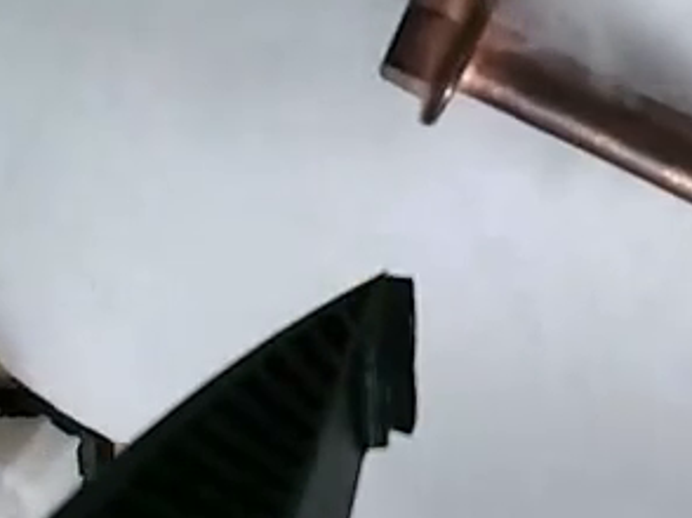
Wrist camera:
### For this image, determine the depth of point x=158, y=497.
9.8 centimetres

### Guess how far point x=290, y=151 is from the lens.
16.9 centimetres

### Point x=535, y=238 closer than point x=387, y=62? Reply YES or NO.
NO

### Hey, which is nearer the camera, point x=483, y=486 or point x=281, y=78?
point x=281, y=78

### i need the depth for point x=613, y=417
18.1 centimetres

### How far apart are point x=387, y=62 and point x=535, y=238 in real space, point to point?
4.1 centimetres

